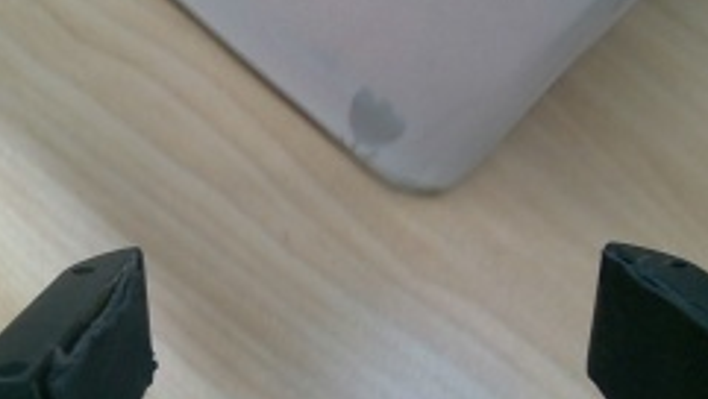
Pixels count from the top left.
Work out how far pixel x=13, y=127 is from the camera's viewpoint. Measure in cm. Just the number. 18.1
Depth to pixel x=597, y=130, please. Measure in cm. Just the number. 25.6
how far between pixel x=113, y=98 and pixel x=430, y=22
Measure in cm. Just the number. 10.0
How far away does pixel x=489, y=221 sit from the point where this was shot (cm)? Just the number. 21.6
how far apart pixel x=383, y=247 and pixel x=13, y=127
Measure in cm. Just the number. 11.5
